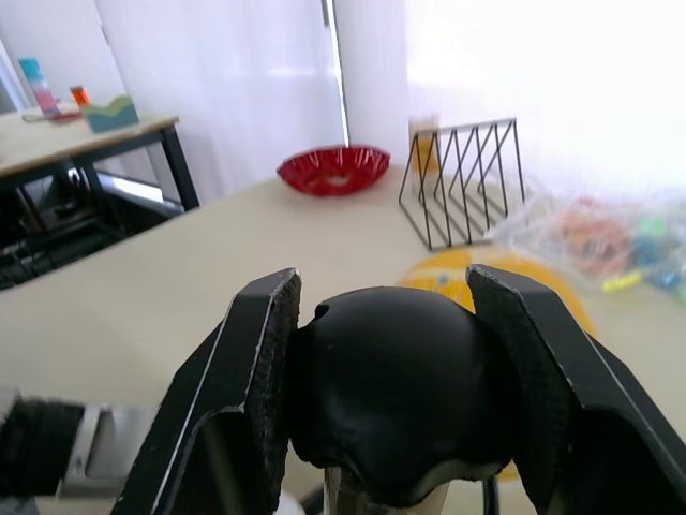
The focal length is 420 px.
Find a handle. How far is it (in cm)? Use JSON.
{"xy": [397, 408], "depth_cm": 6.5}
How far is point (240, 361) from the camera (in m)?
0.064
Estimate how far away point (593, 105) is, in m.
0.683
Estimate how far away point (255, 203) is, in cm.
87.8
